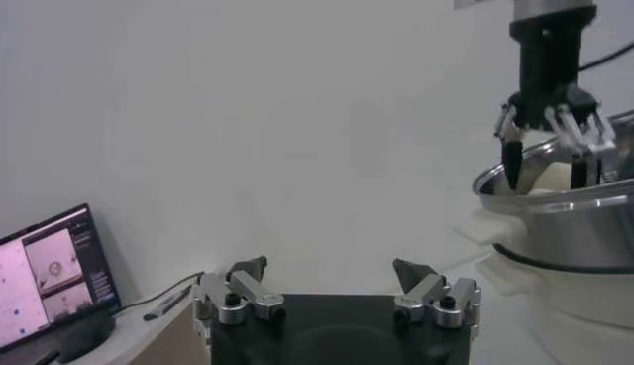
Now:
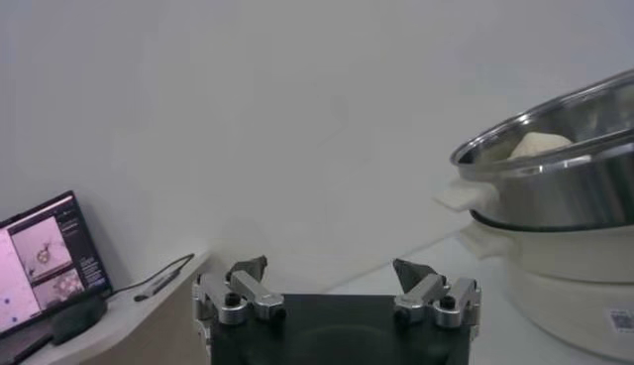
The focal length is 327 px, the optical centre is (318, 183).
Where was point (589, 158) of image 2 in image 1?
[625, 198]
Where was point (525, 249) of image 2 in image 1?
[553, 288]
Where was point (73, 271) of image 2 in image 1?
[83, 284]
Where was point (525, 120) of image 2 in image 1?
[549, 148]
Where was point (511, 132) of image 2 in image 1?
[534, 160]
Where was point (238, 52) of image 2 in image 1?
[256, 72]
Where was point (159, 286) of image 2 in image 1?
[169, 305]
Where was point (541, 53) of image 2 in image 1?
hidden
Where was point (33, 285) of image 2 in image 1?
[42, 296]
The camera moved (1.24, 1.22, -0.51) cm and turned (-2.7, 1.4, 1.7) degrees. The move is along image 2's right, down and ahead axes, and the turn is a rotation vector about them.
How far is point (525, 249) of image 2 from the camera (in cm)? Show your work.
Match in image 1: (553, 288)
Lens distortion: small
Corrected for the turn = (553, 288) rotated by (2.7, -1.4, -1.7) degrees = (541, 263)
Shift in x = 541 - 525 = 16 px
Pixels from centre = 541 - 318 = 223 px
Depth = (focal length · move right - pixels from centre · move ahead) / shift = (327 · 1.24 - 223 · (-0.51)) / 16 = (405.48 - (-113.73)) / 16 = 519.21 / 16 = 32.5 cm
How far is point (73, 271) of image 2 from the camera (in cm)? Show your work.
Match in image 1: (83, 284)
Lens distortion: small
Corrected for the turn = (83, 284) rotated by (2.7, -1.4, -1.7) degrees = (77, 276)
Shift in y = 276 - 271 = 5 px, too small to triangulate
Depth ≈ 76.1 cm
